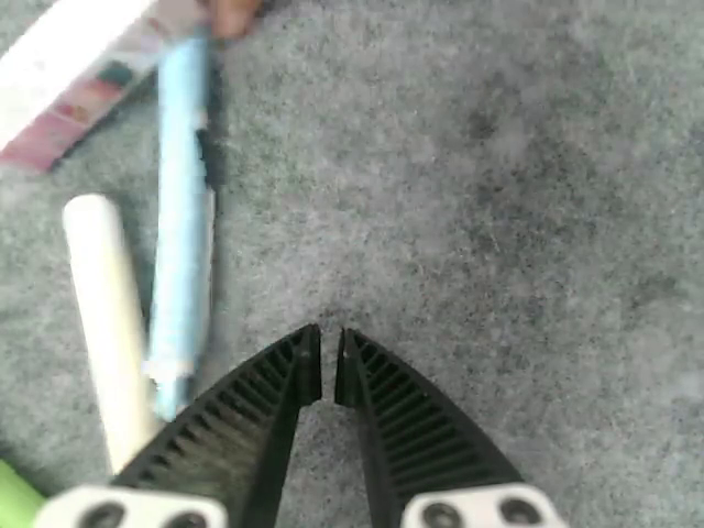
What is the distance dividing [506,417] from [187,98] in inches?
4.78

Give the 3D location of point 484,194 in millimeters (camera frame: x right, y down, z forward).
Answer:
(39, -18, 143)

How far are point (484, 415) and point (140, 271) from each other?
10.0 cm

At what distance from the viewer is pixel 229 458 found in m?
0.082

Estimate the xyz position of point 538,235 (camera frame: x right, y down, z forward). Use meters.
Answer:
(0.055, -0.006, 0.144)

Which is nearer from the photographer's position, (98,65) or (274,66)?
(98,65)

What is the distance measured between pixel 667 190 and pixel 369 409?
11.9 cm

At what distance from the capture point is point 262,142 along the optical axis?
13.6 cm

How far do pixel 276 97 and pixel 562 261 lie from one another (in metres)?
0.094

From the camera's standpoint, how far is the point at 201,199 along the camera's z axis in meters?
0.131

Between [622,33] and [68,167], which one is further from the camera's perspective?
[622,33]

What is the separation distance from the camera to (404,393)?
10.0 cm

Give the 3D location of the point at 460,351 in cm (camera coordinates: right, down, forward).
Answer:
(3.2, 2.6, 13.9)

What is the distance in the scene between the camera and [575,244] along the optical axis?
0.146m

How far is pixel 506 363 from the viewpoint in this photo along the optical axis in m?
0.140

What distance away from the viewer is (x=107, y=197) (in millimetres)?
129

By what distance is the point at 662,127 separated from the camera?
152 mm

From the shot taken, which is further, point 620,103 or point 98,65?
point 620,103

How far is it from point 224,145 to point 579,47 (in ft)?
0.354

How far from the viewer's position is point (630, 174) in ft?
0.491

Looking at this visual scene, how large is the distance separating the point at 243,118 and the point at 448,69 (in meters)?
0.060
